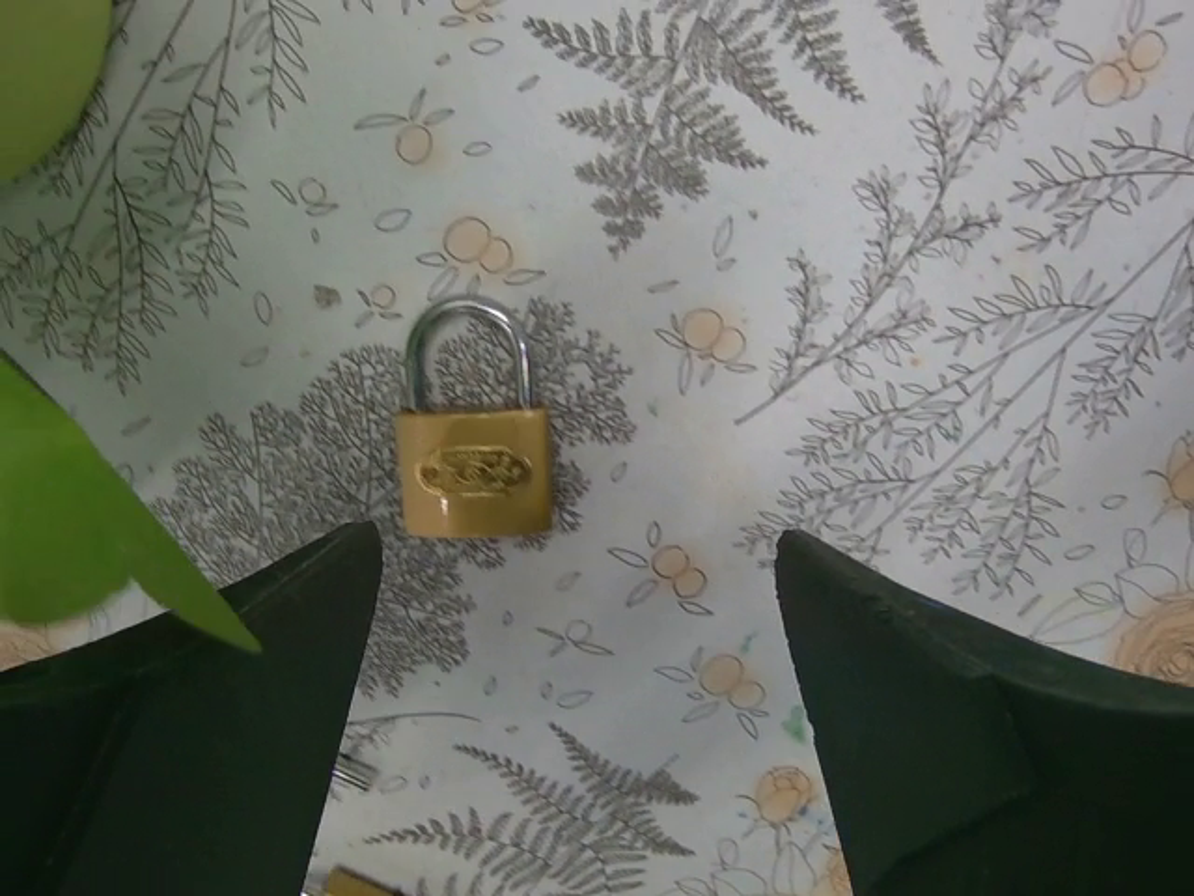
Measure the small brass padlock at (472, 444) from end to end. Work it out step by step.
True size: about 5.8 cm
Endpoints: (467, 297), (476, 535)
Size in the image = sqrt((476 - 467)^2 + (535 - 297)^2) = 238 px
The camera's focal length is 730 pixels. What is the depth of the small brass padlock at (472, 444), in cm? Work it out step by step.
Distance from the camera = focal length * true size / size in the image = 730 * 5.8 / 238 = 17.8 cm
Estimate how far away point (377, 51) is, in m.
0.162
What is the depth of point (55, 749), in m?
0.059
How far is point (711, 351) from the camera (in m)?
0.179
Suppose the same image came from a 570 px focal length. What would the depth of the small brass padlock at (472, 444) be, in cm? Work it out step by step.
Distance from the camera = focal length * true size / size in the image = 570 * 5.8 / 238 = 13.9 cm
